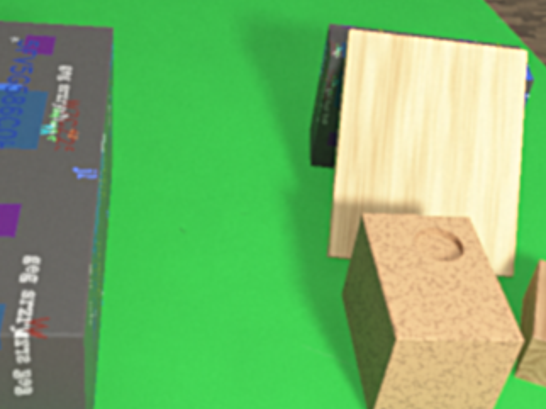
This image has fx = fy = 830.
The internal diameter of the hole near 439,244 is 2.1 cm.
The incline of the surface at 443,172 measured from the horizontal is 44°.
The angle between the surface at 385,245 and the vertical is 90°.
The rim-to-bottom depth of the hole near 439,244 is 0.4 cm.
